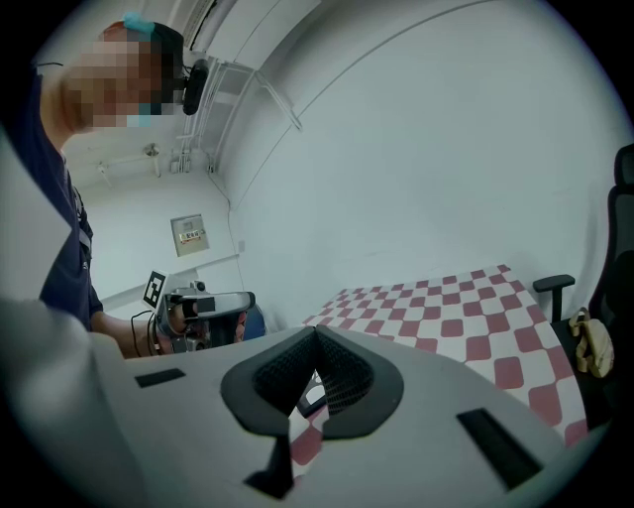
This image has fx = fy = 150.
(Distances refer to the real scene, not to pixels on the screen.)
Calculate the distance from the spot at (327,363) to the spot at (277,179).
1.43 m

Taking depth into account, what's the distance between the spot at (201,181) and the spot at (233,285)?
1.76 m

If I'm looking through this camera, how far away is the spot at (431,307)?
0.47 m

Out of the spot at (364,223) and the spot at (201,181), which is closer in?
the spot at (364,223)

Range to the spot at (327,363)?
0.09 m

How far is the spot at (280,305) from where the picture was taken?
1.83 m

